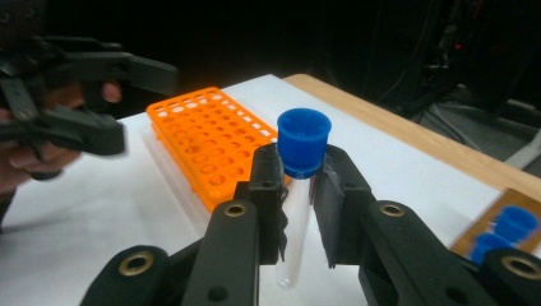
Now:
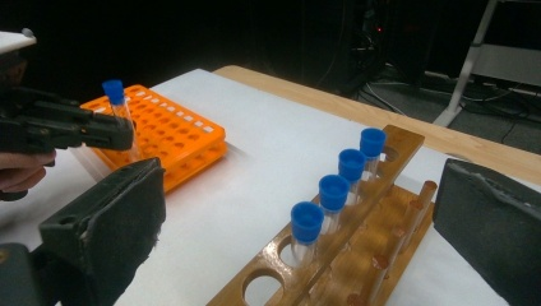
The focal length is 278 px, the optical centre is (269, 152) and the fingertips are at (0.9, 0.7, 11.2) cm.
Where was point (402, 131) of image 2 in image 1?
[528, 201]
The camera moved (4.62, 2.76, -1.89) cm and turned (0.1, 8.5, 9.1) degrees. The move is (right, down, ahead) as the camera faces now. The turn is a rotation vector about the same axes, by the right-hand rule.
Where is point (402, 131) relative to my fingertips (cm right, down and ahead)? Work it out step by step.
Match in image 1: (528, 201)
Lens distortion: small
Corrected for the turn = (528, 201) rotated by (-0.1, -8.5, -9.1) degrees = (464, 162)
Parallax in x = 464 − 402 = 62 px
Pixels from centre = 464 − 269 = 195 px
Depth = (focal length × move right − pixels from centre × move ahead) / parallax = (278 × 4.62 − 195 × (-1.89)) / 62 = (1284.36 − (-368.55)) / 62 = 1652.91 / 62 = 26.7 cm
Right of the camera = (x − centre x) × depth / focal length = (402 − 269) × 26.7 / 278 = 12.8 cm
Down from the camera = (y − centre y) × depth / focal length = (131 − 152) × 26.7 / 278 = -2.0 cm
Offset = (right, down, depth) − fingertips = (12.8, -2.0, 26.7) − (0.9, 0.7, 11.2) = (11.9, -2.7, 15.5) cm
Is that point where the fingertips would close? no
